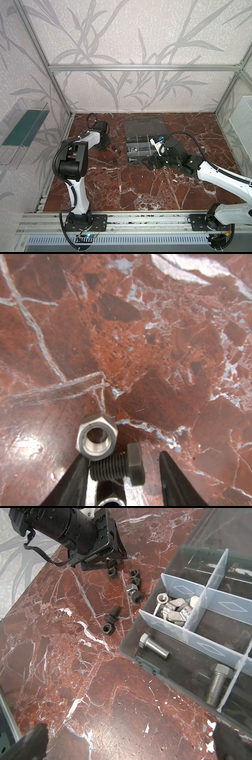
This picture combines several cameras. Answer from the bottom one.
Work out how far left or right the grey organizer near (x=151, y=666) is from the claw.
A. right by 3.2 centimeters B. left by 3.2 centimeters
A
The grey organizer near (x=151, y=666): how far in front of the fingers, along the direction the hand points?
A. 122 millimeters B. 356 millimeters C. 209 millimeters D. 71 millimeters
A
